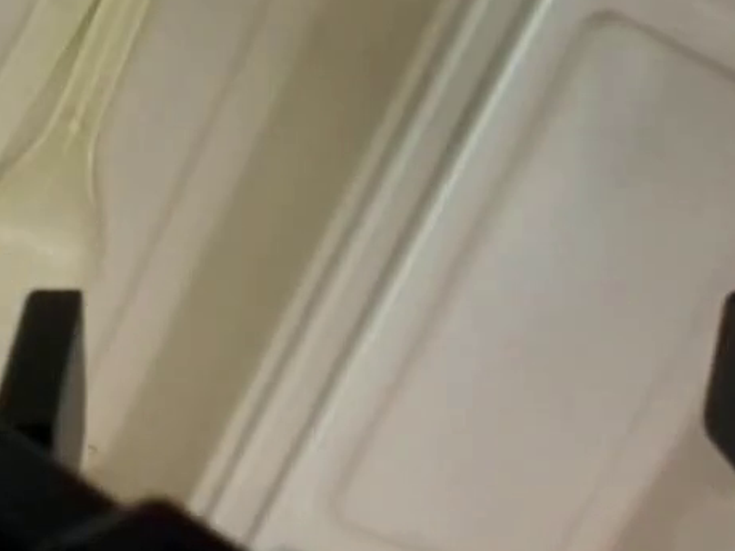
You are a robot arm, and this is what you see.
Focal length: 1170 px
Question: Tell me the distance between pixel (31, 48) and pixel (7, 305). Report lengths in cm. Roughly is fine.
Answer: 7 cm.

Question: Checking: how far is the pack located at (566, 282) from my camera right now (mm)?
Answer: 350 mm.

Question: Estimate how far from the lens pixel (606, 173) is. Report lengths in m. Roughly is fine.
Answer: 0.34 m.

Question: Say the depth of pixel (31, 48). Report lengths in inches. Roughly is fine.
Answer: 11 in.

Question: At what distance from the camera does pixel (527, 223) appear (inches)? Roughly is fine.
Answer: 13 in.

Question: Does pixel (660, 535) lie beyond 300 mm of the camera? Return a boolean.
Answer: True

